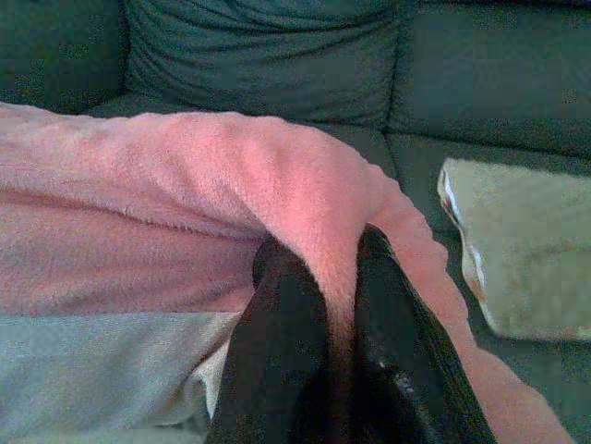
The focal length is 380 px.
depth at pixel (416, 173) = 57.2 centimetres
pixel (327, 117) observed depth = 68.5 centimetres
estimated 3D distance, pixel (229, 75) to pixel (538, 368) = 59.3 centimetres
